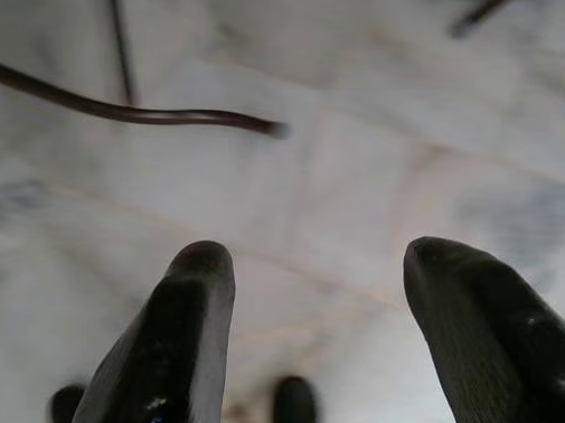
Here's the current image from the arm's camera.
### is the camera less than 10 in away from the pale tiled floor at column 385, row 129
no

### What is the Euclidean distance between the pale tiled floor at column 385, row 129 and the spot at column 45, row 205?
Estimated: 23.9 in.

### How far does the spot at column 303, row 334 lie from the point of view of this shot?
It's 25.4 in away.

